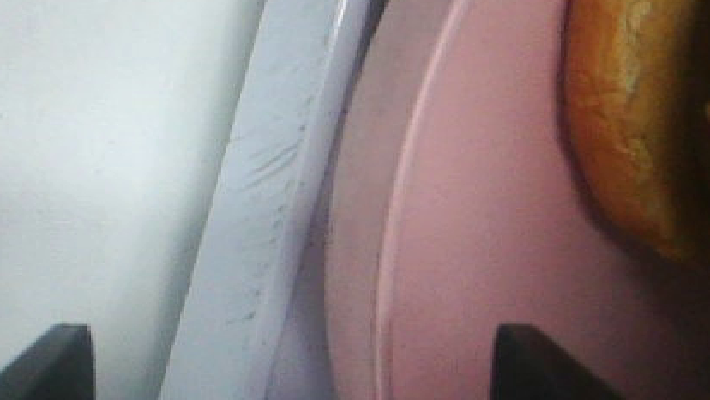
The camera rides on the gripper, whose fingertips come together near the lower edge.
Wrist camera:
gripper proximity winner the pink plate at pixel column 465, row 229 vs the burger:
the pink plate
